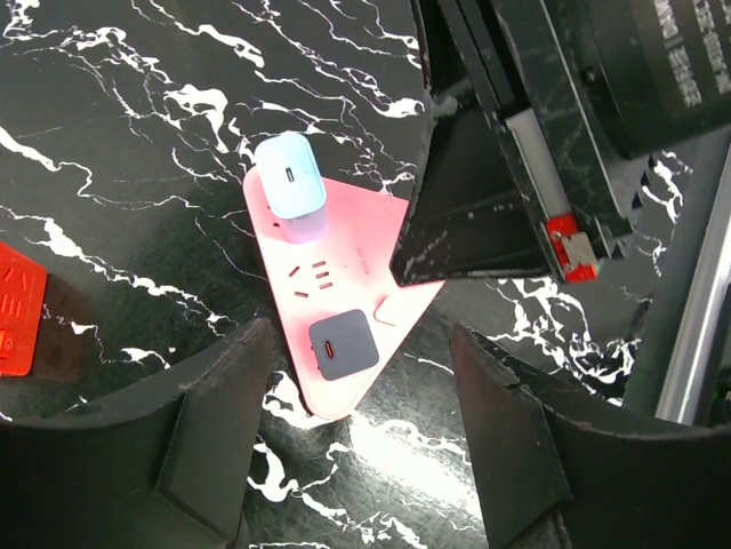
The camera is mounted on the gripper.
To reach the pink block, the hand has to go left.
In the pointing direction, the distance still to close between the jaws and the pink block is 0.08 metres.
